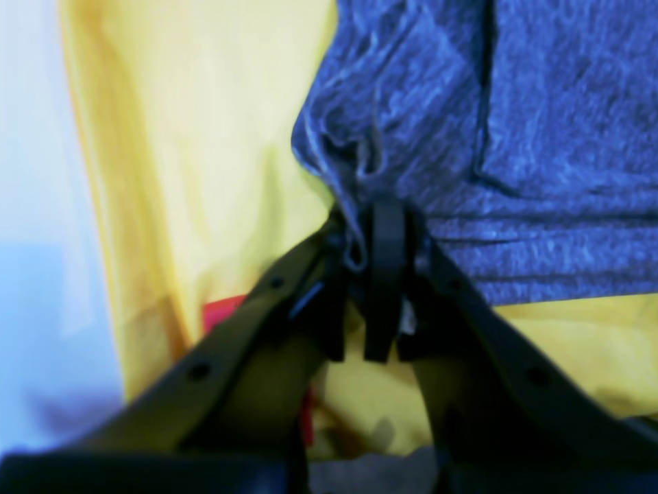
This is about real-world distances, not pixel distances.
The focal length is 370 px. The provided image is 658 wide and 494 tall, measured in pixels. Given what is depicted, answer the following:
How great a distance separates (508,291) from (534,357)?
7.5 centimetres

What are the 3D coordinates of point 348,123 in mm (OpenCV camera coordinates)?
(6, -37, 111)

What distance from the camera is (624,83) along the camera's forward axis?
0.12 meters

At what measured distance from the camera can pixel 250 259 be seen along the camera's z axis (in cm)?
12.5

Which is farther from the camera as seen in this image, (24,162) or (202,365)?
(24,162)

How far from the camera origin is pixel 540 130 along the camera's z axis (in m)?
0.12

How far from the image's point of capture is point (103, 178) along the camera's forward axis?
0.364ft

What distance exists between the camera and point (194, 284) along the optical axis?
4.85 inches

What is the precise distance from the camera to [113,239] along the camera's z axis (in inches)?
4.48

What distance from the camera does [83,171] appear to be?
11.0 centimetres

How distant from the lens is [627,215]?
0.13m

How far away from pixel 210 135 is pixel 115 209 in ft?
0.11

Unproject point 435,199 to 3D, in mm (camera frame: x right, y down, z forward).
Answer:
(35, -16, 120)

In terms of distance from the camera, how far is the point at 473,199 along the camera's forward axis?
0.12 metres

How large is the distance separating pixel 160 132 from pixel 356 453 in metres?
0.13

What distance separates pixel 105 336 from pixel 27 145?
5.7 cm

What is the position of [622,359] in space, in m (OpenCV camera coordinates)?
(0.142, 0.055, 0.162)

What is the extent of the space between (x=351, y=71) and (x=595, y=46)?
87mm

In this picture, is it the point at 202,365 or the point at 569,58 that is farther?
the point at 569,58

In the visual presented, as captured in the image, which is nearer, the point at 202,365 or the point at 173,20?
the point at 202,365

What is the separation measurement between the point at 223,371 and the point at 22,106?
0.299ft
